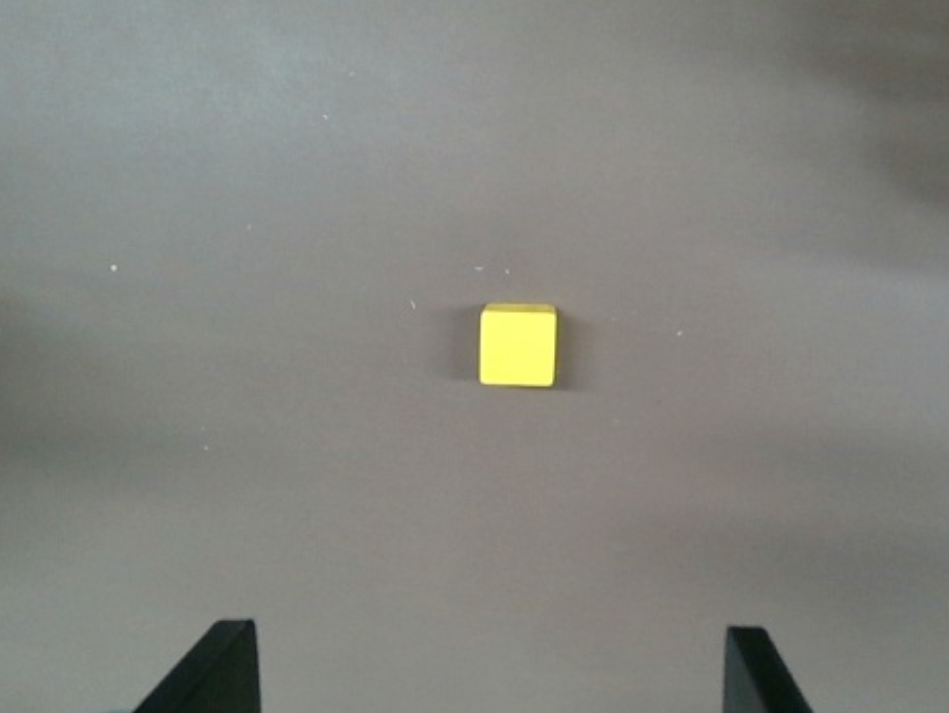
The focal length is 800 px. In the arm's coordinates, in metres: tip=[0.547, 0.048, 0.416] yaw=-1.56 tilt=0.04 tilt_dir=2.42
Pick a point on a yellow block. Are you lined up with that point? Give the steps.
Yellow block: pixel (516, 354)
Going straight down, the gripper lands at: (546, 363)
Offset right in the image ≈ -0.020 m
Offset up in the image ≈ 0.006 m
Image right, in the arm's axes = (cos(yaw), sin(yaw)) = (cos(-1.56), sin(-1.56)) = (0.011, -1.000)
Image up, in the arm's axes = (-sin(yaw), cos(yaw)) = (1.000, 0.011)
Move = offset right × image right + offset up × image up = -0.020 × (0.011, -1.000) + 0.006 × (1.000, 0.011) = (0.006, 0.020) m
Goal = tip + move = (0.547, 0.048) + (0.006, 0.020) = (0.553, 0.068) m
Length of the move = √(0.006² + 0.020²) = 0.021 m
Lined up (within 0.02 m)? 0.021 ≥ 0.02, so no
